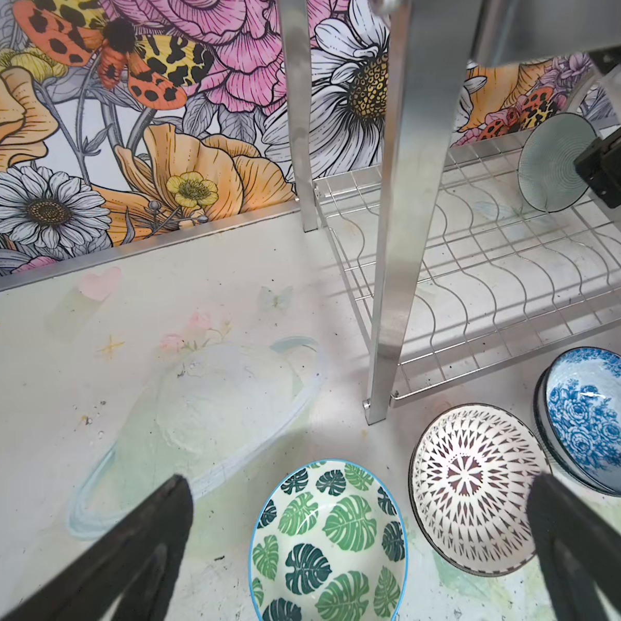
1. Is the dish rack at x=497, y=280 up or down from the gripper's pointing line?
Down.
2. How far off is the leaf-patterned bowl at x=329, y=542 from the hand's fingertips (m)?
0.265 m.
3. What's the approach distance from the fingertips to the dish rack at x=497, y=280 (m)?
0.358 m.
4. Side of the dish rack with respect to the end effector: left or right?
Right.
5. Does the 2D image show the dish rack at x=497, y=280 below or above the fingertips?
Above.
